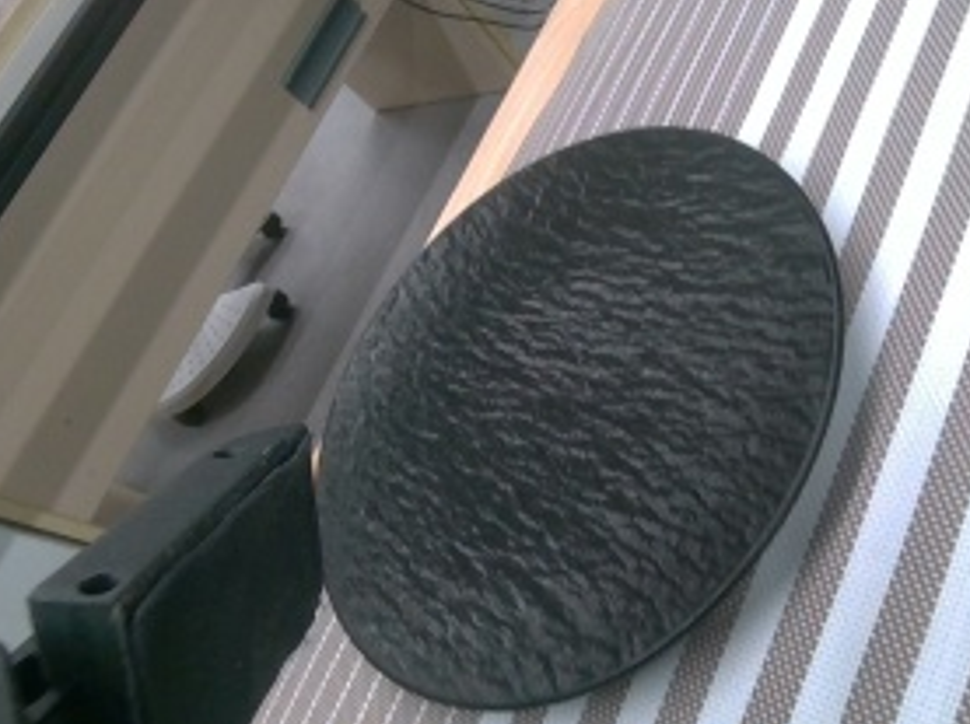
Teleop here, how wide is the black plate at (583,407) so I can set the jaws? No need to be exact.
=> 197 millimetres
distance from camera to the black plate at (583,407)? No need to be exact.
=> 255 millimetres
